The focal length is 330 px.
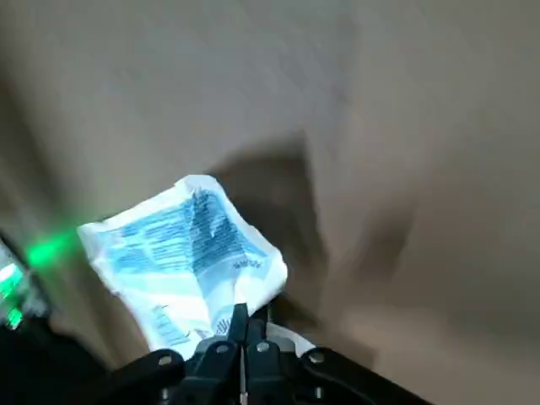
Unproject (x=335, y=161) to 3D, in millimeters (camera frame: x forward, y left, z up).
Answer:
(119, -23, 15)

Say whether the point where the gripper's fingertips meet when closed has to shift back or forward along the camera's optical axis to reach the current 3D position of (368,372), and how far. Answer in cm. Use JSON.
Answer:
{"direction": "back", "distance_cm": 6.1}

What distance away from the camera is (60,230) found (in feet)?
1.23

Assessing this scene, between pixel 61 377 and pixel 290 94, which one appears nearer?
pixel 290 94

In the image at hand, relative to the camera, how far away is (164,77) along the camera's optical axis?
0.15m

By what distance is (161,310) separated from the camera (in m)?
0.18

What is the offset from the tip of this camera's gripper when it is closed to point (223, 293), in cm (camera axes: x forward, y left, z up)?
(0.2, 1.5, 1.1)

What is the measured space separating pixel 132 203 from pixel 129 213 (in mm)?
68

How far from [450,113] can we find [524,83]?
0.02 m

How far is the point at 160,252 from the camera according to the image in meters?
0.17

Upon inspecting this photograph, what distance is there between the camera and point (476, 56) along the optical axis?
0.263ft

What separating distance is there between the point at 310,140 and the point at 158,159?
0.325 feet

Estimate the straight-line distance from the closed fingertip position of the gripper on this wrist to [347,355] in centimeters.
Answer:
5.9

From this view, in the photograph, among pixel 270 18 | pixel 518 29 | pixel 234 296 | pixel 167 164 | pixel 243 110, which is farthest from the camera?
pixel 167 164

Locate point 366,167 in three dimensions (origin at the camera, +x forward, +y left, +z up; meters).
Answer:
(0.112, -0.033, 0.013)

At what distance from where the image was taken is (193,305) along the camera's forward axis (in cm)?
16.8

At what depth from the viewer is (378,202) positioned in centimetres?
11.7

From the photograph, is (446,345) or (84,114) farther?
(84,114)

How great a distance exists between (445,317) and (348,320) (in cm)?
4.6

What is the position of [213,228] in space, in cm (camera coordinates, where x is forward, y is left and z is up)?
(14.9, 2.6, -1.1)

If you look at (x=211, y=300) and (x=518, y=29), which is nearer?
(x=518, y=29)

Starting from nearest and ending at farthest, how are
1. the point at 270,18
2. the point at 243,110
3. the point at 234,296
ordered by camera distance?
the point at 270,18, the point at 243,110, the point at 234,296

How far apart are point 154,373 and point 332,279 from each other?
8.4 cm

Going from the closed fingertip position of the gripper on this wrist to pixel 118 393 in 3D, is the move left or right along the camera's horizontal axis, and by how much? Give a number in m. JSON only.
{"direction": "left", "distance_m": 0.033}

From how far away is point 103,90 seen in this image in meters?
0.18

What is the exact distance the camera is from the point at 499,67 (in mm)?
79

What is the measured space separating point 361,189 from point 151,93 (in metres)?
0.11
